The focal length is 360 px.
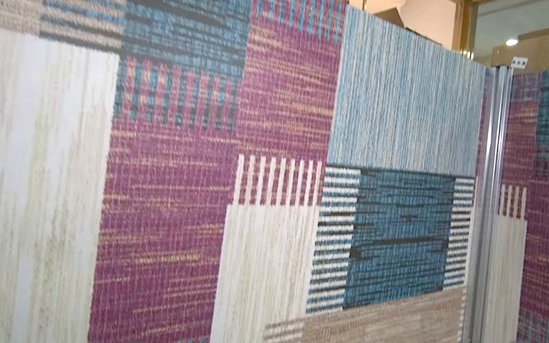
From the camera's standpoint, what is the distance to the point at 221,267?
474 millimetres

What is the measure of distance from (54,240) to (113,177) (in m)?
0.074

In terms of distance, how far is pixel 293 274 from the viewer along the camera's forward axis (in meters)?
0.524

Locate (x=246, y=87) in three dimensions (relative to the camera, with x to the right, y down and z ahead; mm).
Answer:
(-32, -97, 451)

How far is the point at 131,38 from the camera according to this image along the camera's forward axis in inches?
15.46

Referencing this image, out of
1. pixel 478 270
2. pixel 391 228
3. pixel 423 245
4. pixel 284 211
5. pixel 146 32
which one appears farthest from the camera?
pixel 478 270

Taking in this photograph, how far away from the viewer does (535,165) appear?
63.2cm

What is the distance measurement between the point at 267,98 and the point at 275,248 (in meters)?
0.188

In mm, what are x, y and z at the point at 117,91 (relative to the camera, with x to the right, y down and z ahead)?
(-156, -77, 395)

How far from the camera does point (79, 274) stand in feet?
1.333

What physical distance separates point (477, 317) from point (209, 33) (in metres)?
0.721

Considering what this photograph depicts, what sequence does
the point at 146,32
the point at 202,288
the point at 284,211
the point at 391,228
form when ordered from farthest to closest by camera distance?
the point at 391,228 → the point at 284,211 → the point at 202,288 → the point at 146,32

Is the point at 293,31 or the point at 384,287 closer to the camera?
the point at 293,31

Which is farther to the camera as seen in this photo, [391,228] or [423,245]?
[423,245]

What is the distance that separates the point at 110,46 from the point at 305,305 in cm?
39.7

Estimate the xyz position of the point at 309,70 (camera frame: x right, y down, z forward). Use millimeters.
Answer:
(49, -128, 485)

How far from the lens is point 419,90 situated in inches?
23.23

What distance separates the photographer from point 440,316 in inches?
27.44

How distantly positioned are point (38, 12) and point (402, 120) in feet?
1.578

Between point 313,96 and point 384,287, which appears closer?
point 313,96

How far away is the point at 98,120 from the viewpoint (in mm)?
392

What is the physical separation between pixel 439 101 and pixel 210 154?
0.422m

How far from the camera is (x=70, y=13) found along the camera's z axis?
1.211ft
